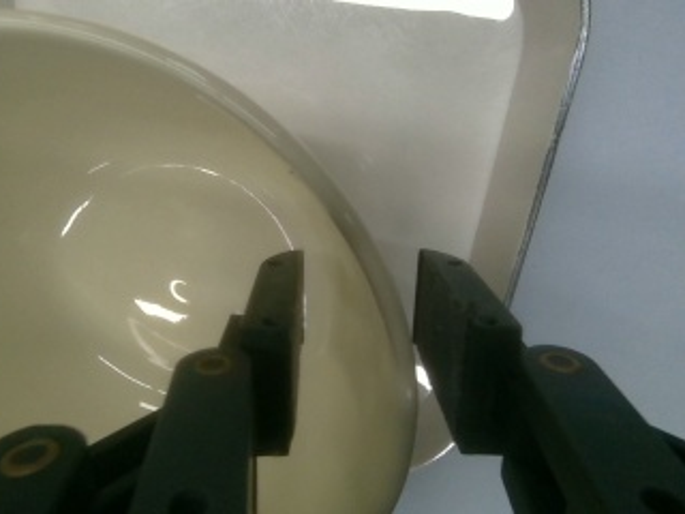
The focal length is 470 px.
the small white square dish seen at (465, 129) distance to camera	12.2 cm
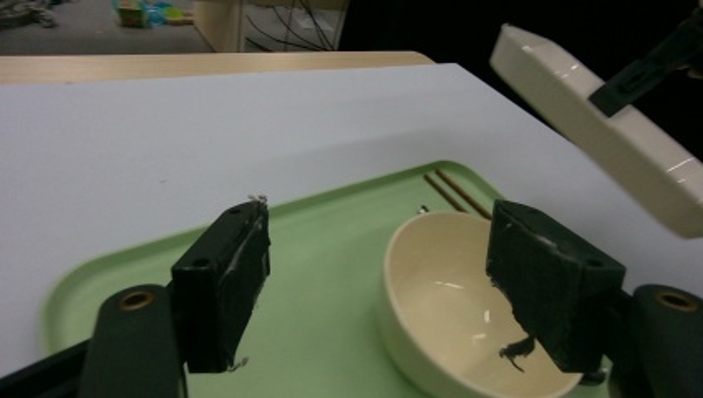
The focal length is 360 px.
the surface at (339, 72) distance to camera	51.1 cm
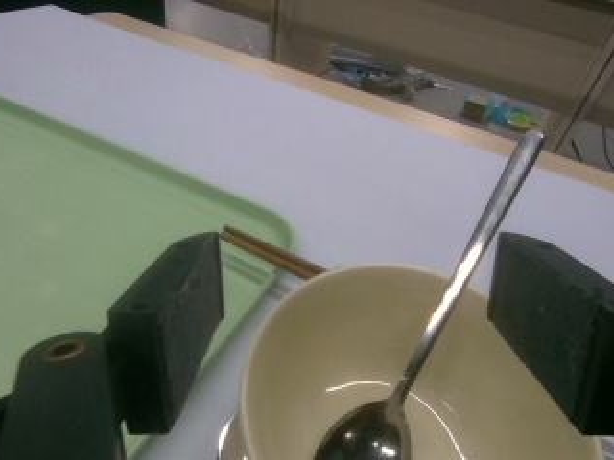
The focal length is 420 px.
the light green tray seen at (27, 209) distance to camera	27.4 cm
